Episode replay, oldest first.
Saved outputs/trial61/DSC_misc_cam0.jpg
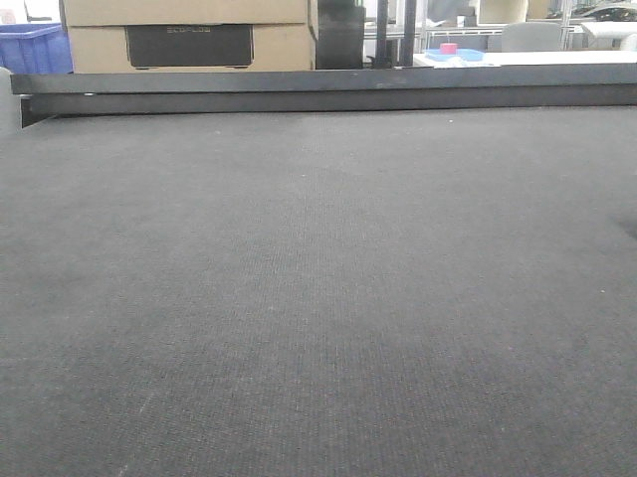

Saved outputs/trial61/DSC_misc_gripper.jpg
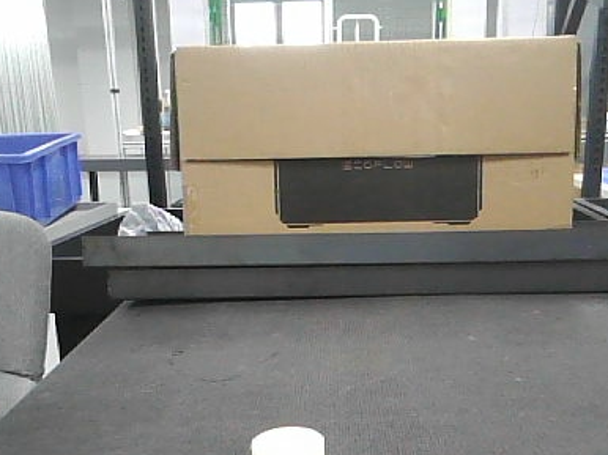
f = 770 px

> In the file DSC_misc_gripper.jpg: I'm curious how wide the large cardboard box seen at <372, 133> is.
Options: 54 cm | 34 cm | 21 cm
21 cm
